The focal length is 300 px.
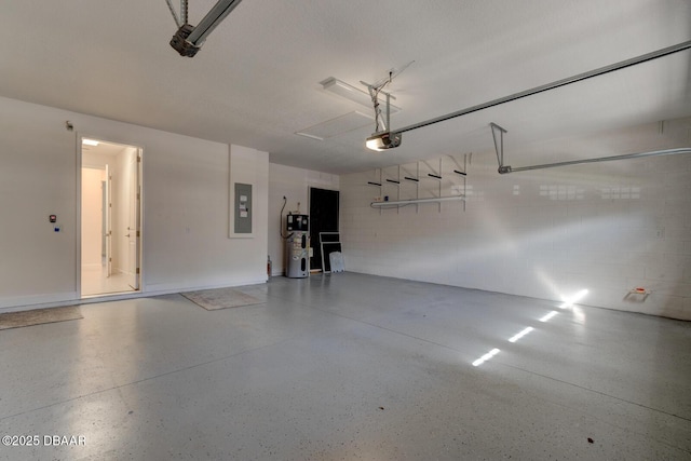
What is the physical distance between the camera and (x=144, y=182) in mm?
5195

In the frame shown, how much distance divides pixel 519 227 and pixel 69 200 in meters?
7.58

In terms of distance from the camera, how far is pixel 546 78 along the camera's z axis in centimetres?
328

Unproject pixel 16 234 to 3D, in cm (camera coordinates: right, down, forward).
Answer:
(-452, 6, 417)

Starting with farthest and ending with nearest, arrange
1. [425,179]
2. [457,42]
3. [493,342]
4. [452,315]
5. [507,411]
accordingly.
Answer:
[425,179] > [452,315] > [493,342] > [457,42] > [507,411]

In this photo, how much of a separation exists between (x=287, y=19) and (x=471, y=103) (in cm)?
261

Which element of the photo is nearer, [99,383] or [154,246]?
[99,383]

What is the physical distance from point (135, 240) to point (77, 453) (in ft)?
15.2

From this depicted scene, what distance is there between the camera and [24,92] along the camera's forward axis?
3.90 meters

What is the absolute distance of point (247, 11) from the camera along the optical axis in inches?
93.1

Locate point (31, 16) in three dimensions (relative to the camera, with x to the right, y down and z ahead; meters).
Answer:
(-2.55, -1.74, 2.47)

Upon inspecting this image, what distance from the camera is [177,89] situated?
3699 millimetres

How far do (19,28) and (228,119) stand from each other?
7.63 ft

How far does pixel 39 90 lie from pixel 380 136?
4.33m

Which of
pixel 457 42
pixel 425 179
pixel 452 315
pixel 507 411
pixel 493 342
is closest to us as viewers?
pixel 507 411

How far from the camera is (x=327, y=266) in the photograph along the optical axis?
870 cm

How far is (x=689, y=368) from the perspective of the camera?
9.05 feet

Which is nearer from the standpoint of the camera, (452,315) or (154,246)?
(452,315)

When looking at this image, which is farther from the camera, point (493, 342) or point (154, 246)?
point (154, 246)

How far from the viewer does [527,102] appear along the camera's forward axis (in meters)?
3.88

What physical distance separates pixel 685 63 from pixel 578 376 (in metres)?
3.22

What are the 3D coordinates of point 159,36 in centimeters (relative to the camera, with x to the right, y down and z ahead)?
(-165, -172, 269)

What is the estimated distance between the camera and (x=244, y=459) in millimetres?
1589
